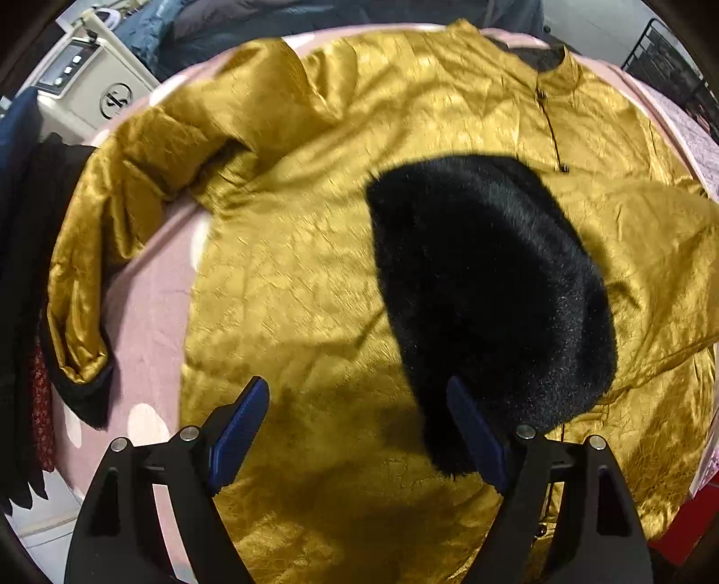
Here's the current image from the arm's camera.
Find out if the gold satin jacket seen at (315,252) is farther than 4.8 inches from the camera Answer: Yes.
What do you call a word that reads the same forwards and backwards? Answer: A palindrome
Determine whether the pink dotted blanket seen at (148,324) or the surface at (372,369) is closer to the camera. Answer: The surface at (372,369).
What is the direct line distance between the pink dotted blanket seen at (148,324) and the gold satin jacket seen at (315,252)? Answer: About 6.7 inches.
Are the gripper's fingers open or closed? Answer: The gripper's fingers are open, with a wide gap between them.
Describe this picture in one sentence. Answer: Two dark gripper fingers reach over a shiny gold jacket with a fuzzy black cuff, laid out on a pink surface with white dots.
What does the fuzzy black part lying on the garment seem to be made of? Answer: Fur or faux fur
